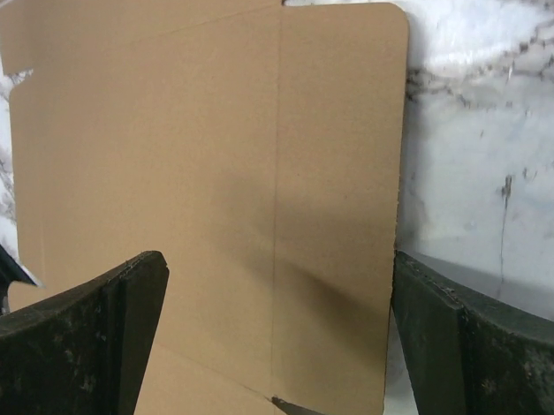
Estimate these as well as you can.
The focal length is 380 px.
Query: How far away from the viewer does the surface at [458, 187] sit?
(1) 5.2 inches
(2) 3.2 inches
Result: (1) 5.2 inches
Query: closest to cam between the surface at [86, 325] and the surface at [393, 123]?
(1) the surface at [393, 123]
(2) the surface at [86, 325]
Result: (2) the surface at [86, 325]
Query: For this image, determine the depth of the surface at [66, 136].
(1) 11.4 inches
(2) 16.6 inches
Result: (1) 11.4 inches
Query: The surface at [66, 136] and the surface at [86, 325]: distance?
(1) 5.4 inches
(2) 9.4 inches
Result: (2) 9.4 inches
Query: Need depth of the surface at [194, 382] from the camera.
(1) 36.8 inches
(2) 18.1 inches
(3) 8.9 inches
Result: (3) 8.9 inches
